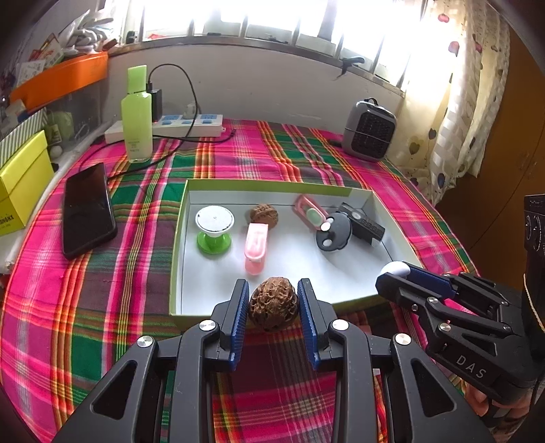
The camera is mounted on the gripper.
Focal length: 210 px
Taking 5 cm as the threshold, is pixel (x=143, y=332) beyond it from the camera? Write 1 for yes and 0 for no.
1
I need to know: is the green bottle near (x=137, y=113) nearer the camera than the grey heater near (x=370, y=131) is? Write 1 for yes and 0 for no.
1
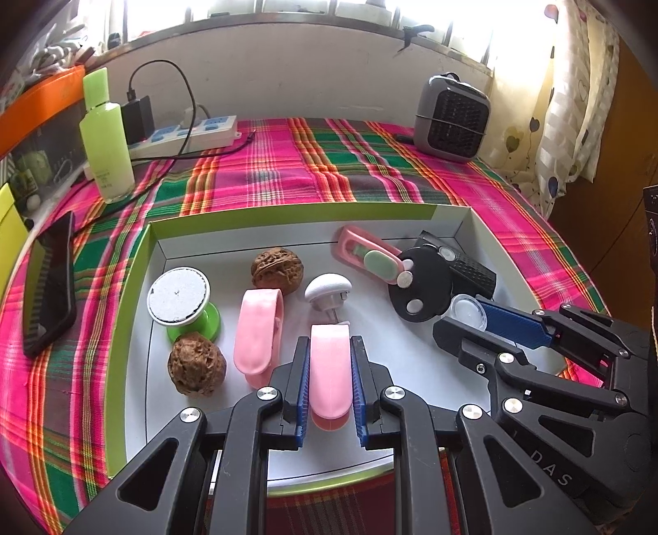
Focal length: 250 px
Taking 6 cm as the threshold, is the box near (x=135, y=288) beyond it from the camera? Write 1 for yes and 0 for no.
1
I need to know: is pixel (x=323, y=264) nearer the camera than pixel (x=138, y=285) is? Write 1 for yes and 0 for no.
0
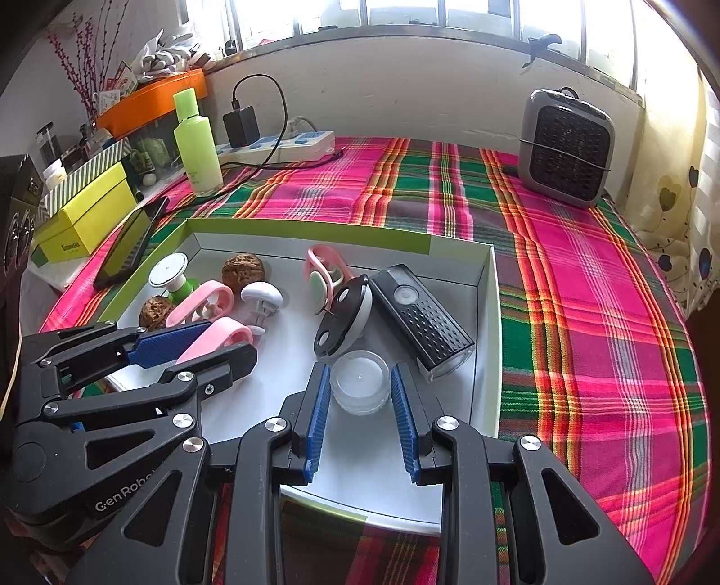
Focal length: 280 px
Taking 30 cm as the threshold, is the black disc near (x=341, y=317) beyond it from the camera? Write 1 for yes and 0 for no.
0
I need to know: is pixel (x=316, y=176) nearer the camera than the black bike light near (x=420, y=322) is? Write 1 for yes and 0 for no.
0
